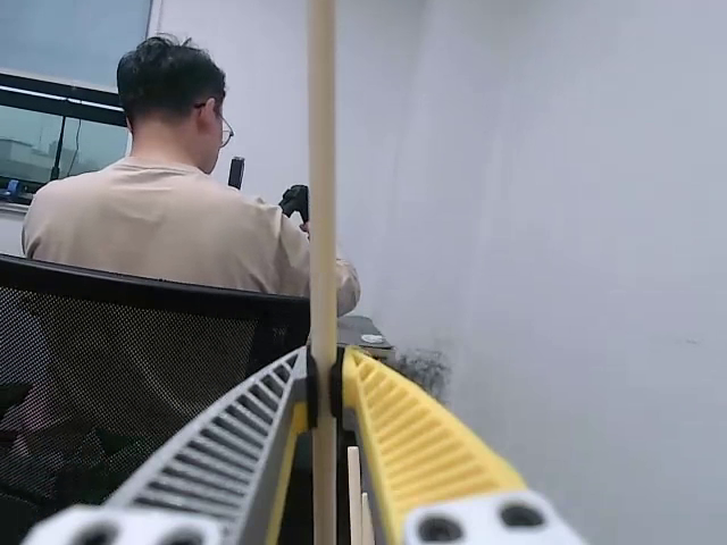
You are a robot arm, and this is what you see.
Of point (200, 457) and point (619, 95), is the latter farther from the camera? Answer yes or no.
yes
Of point (627, 112) and point (669, 511), is the latter farther from the camera? Answer yes or no.
no
Of point (601, 166) and point (49, 236), is the latter farther from the camera? Answer yes or no.
no
Give me the range from the camera to point (575, 166).
1205 millimetres
